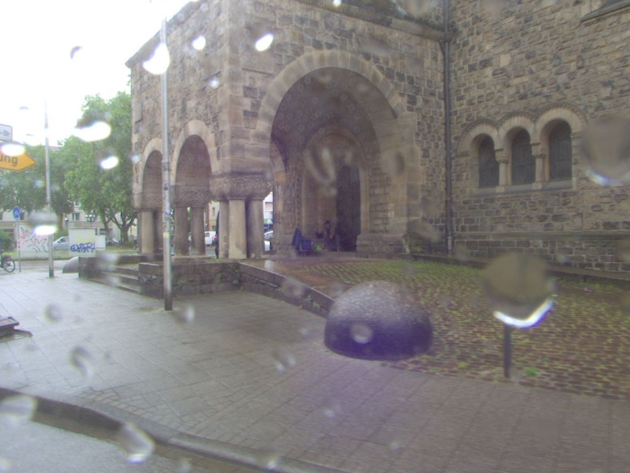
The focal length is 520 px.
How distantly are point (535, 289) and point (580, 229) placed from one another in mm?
3441

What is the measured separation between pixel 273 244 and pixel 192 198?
6181mm

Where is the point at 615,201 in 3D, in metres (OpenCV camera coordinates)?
(6.60, -0.74, 11.81)

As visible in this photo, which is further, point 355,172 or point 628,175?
point 355,172

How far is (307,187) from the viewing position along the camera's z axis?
18413 millimetres

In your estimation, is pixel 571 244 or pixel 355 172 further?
pixel 355 172

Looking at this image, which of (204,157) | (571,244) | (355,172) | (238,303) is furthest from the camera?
(355,172)

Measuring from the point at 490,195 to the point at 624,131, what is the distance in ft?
11.5

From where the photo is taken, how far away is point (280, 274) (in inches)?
382

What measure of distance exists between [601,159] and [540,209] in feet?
5.85

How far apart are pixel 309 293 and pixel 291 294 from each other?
0.79 m

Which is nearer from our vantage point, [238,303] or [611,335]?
[611,335]

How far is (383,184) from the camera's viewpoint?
15165 millimetres

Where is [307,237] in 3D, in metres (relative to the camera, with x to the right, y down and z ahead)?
(-0.28, 0.05, 18.26)

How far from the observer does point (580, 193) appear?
489 inches

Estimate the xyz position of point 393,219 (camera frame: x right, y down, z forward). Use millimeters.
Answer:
(2198, -463, 14882)

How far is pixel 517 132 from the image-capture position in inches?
551

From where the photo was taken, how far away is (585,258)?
480 inches

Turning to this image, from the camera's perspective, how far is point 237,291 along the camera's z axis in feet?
36.5

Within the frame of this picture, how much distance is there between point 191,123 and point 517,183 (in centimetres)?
870

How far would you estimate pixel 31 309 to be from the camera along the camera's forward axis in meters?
9.33

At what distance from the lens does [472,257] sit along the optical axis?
14507mm

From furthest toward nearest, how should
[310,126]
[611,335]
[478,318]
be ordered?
[310,126] → [478,318] → [611,335]
